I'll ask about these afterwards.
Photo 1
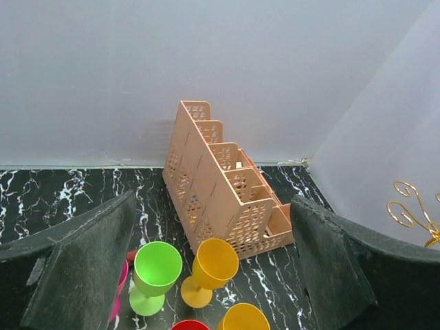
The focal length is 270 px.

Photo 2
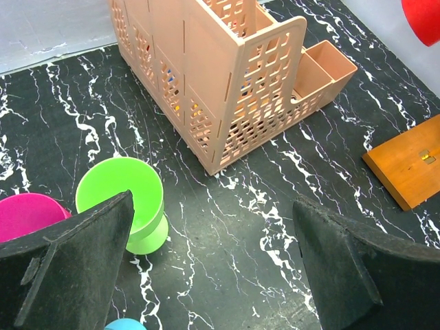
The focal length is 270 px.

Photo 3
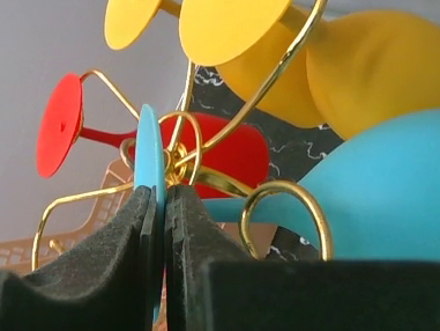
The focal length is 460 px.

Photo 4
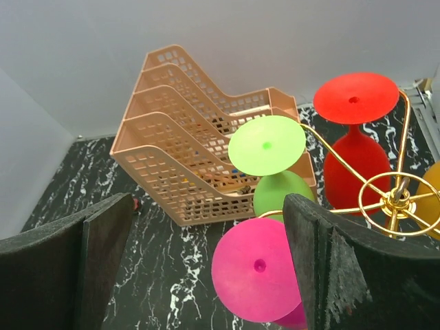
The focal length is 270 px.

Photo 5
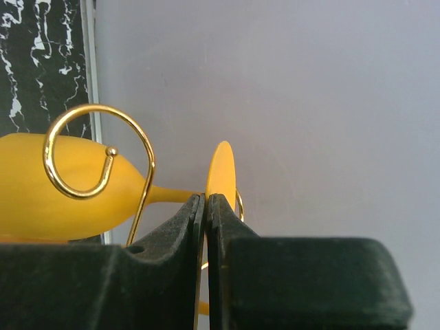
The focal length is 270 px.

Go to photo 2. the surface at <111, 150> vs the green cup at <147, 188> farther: The surface at <111, 150>
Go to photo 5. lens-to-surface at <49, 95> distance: 418 mm
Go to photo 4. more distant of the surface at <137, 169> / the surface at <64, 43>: The surface at <64, 43>
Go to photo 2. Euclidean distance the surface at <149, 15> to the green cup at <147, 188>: 217 mm
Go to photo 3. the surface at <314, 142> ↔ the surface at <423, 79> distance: 339 mm
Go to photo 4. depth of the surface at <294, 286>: 186 mm
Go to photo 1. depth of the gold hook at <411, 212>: 754 mm
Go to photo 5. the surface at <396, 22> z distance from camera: 241 mm
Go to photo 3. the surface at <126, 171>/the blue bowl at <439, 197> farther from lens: The surface at <126, 171>
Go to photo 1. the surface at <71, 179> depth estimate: 727 mm
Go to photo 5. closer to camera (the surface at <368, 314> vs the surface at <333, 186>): The surface at <368, 314>
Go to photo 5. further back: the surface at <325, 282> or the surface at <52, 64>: The surface at <52, 64>
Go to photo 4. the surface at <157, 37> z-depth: 687 mm
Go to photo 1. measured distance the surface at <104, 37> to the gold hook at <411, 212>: 909 mm
